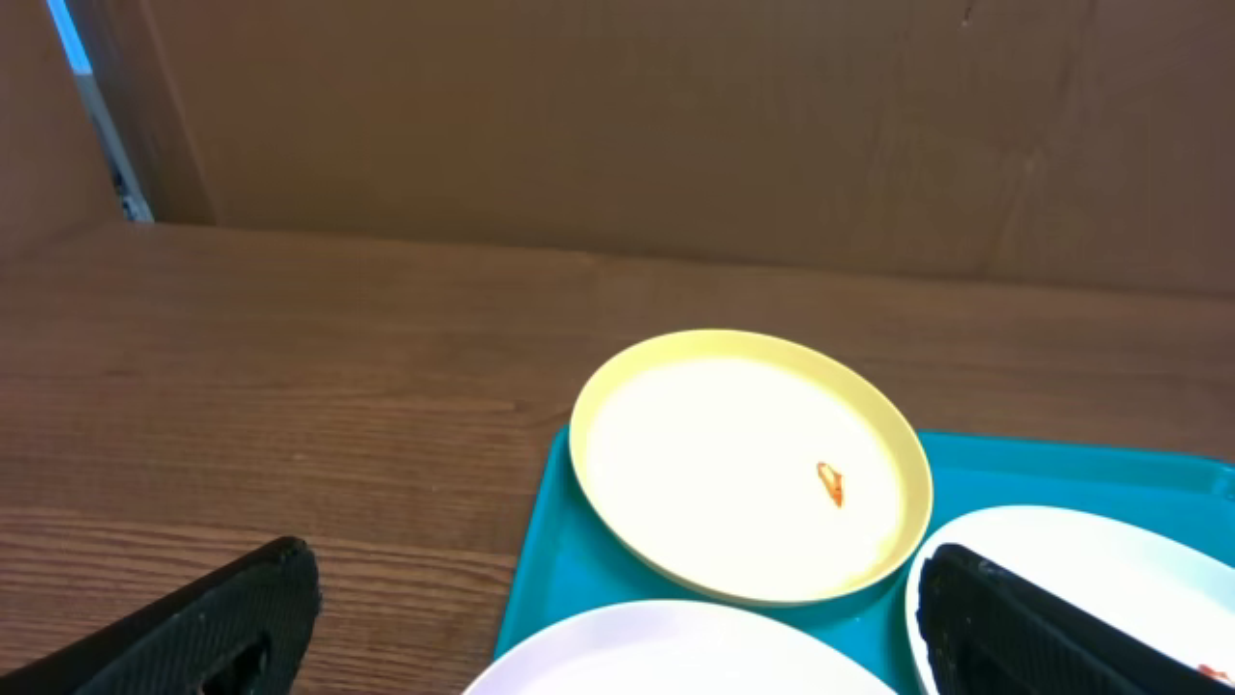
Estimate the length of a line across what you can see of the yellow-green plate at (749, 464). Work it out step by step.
True size: about 17.9 cm
Edge pixels: (576, 409), (925, 526)
Apparent size = sqrt((925 - 576)^2 + (526 - 409)^2) = 368 px
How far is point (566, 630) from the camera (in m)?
0.229
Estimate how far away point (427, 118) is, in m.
0.555
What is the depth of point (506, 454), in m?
0.355
